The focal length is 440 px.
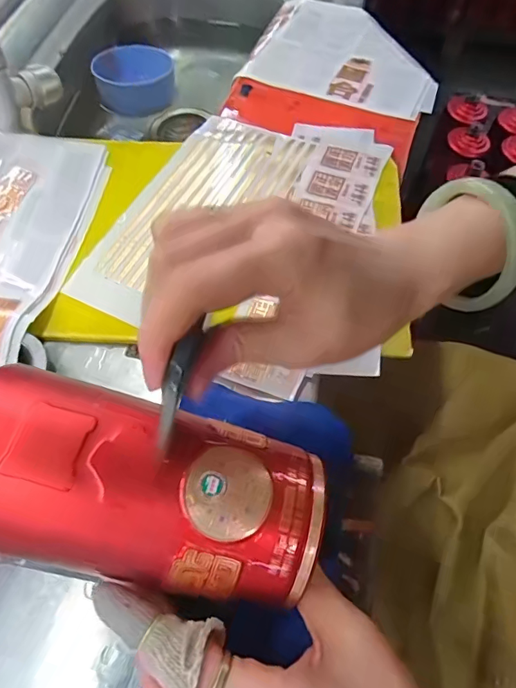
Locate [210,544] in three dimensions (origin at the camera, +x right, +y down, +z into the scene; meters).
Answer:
(-0.020, 0.083, 0.182)

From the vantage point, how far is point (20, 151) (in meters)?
0.462

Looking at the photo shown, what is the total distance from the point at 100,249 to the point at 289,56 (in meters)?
0.350

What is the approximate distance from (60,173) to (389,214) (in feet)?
1.095

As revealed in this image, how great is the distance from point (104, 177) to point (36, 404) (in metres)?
0.319

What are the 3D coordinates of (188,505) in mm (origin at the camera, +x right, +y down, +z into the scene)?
(-29, 67, 182)

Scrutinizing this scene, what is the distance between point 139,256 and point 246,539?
0.945 feet

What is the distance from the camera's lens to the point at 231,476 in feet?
0.628

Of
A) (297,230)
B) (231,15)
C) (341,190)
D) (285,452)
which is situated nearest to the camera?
(297,230)

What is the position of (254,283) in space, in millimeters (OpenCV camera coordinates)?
(-1, -22, 160)

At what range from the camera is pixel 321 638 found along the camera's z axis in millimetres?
197

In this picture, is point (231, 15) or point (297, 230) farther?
point (231, 15)

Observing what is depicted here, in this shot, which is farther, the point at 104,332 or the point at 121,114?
the point at 121,114

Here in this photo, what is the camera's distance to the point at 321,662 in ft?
0.621

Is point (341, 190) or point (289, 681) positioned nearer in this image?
point (289, 681)

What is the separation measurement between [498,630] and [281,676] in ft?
0.633

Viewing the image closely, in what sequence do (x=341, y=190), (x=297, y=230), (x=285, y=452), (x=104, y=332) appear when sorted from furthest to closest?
(x=341, y=190), (x=104, y=332), (x=285, y=452), (x=297, y=230)

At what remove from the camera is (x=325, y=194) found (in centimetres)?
42.2

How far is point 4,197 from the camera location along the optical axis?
0.438m

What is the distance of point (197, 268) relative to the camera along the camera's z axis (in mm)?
157

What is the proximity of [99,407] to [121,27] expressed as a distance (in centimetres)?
74.7

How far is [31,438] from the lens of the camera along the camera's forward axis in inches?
7.77

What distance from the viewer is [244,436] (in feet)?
0.701
